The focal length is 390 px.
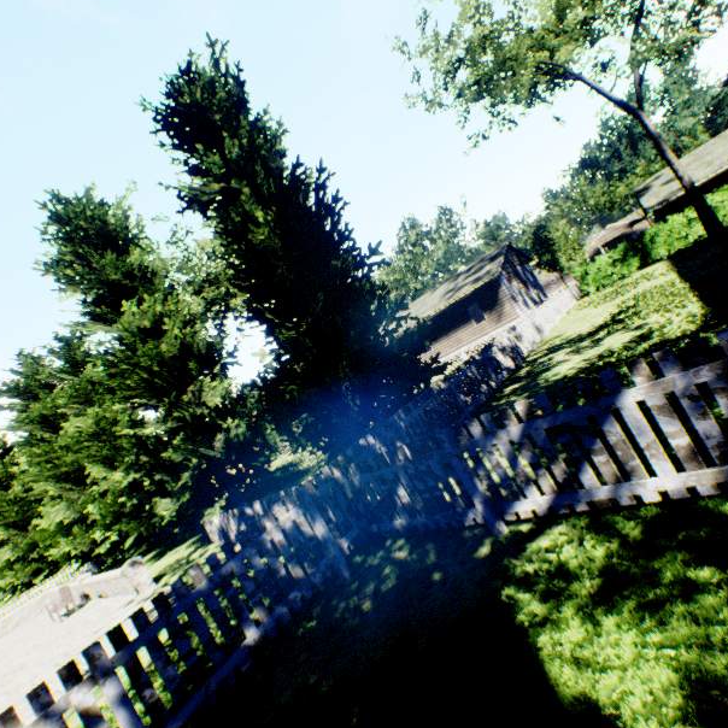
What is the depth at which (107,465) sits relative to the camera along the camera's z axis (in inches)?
680

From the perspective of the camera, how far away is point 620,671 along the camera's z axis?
228 cm

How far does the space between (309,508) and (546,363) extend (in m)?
9.63

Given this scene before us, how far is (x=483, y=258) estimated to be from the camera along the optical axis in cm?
3070

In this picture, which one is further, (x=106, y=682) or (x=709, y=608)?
(x=106, y=682)

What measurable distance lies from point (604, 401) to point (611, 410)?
314 centimetres

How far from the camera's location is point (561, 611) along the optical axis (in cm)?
294

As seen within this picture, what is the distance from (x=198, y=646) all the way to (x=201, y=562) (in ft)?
20.9

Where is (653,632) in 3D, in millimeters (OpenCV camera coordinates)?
(1847, 1708, 2414)

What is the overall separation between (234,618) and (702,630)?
6.13 meters

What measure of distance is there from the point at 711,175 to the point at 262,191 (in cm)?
2878

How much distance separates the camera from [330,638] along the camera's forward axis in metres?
4.29

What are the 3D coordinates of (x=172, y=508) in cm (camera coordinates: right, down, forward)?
(-622, 470, 1264)

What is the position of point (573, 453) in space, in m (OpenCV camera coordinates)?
(2.01, 0.86, 3.66)

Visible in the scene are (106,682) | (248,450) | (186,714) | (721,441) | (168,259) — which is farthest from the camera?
(168,259)

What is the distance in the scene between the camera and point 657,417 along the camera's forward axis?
3126 millimetres

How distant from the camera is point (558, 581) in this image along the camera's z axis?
3.20 meters

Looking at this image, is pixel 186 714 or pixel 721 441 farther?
pixel 186 714

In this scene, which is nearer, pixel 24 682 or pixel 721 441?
pixel 721 441

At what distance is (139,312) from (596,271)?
25.6 m

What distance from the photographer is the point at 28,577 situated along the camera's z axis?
81.4ft

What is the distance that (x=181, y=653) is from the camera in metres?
3.87

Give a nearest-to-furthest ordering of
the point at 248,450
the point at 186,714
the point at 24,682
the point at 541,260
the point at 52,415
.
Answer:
1. the point at 186,714
2. the point at 24,682
3. the point at 248,450
4. the point at 52,415
5. the point at 541,260
